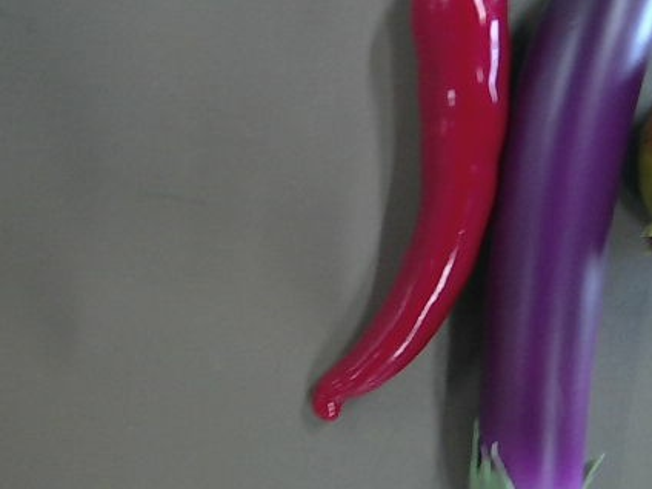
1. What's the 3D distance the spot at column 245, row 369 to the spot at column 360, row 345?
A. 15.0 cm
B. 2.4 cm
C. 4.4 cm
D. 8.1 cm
C
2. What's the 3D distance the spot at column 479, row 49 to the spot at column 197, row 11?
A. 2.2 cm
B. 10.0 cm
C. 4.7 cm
B
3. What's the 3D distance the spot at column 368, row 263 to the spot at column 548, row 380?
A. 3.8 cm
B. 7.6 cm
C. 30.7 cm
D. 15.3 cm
B
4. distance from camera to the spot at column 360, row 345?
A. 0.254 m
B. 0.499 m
A
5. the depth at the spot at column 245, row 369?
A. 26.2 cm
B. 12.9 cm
A
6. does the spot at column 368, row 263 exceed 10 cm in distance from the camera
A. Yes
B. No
A
